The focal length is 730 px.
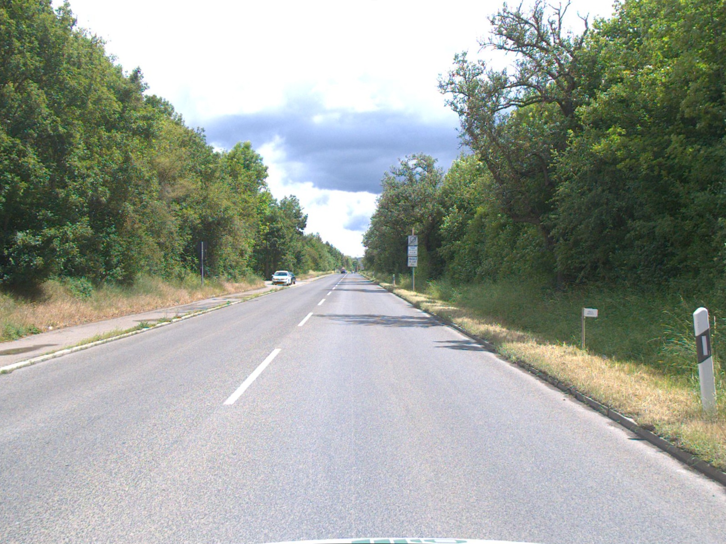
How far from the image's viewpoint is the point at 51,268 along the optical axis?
22226 mm

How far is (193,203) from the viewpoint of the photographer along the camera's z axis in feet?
139

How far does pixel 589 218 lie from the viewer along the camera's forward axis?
19.2 metres

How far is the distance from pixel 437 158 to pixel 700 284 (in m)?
40.4

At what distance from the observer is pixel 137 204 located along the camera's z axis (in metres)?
30.9

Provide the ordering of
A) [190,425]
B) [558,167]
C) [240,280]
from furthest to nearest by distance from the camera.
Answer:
1. [240,280]
2. [558,167]
3. [190,425]

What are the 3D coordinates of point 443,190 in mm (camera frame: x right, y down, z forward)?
(5660, -5507, 51636)

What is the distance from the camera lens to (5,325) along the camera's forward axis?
1700 centimetres

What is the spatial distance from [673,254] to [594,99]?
4540 millimetres

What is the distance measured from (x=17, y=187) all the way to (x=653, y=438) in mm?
17987

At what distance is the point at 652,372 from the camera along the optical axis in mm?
11038

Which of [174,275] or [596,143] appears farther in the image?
[174,275]

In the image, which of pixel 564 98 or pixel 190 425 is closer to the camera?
pixel 190 425

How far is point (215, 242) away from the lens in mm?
49967

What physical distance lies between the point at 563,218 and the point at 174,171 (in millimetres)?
23006

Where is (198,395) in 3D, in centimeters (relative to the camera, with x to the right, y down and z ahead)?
(-199, 144, 894)

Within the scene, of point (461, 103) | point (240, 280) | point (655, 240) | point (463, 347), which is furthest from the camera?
point (240, 280)

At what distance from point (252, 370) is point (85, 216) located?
727 inches

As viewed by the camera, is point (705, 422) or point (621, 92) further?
point (621, 92)

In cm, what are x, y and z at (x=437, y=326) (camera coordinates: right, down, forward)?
(200, 141, 1978)

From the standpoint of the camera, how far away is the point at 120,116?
2769 cm

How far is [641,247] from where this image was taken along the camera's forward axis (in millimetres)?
19136

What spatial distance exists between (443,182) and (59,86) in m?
32.2
